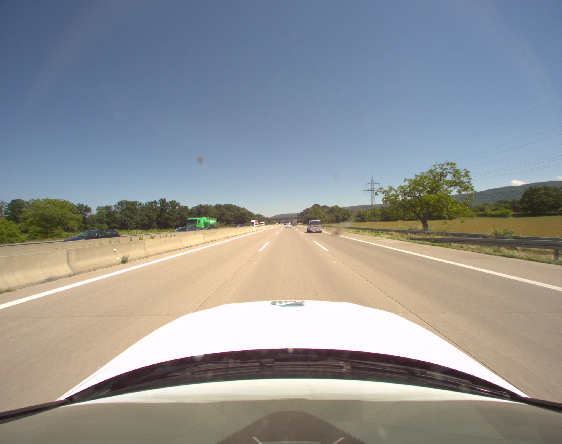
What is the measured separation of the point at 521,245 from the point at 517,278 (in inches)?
187

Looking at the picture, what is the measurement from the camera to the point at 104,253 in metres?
7.95

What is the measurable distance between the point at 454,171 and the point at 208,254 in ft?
99.2

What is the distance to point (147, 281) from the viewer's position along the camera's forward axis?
579 centimetres

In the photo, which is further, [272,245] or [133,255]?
[272,245]

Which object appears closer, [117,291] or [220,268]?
[117,291]

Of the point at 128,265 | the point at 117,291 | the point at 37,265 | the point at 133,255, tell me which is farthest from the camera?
the point at 133,255

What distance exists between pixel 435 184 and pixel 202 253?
2867cm

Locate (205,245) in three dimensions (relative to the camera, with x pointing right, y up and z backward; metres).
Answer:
(-5.91, -1.80, -15.64)

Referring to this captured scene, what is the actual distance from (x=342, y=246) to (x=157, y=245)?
34.6 feet

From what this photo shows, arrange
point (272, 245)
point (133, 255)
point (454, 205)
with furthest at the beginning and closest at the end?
point (454, 205), point (272, 245), point (133, 255)

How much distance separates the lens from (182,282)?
5.52 m

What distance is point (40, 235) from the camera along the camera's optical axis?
52251mm

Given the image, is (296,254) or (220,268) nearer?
(220,268)

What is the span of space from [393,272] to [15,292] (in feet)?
32.0

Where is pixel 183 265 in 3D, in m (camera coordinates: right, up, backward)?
(-3.88, -1.68, -8.06)

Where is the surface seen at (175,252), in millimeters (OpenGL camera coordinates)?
(-6280, -1765, -12042)

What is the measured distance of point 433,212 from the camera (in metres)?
28.7

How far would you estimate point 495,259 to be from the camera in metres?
8.18

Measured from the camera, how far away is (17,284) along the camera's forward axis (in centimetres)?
520

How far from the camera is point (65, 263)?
6506 millimetres

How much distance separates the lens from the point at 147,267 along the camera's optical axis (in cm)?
763

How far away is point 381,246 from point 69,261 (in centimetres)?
1427
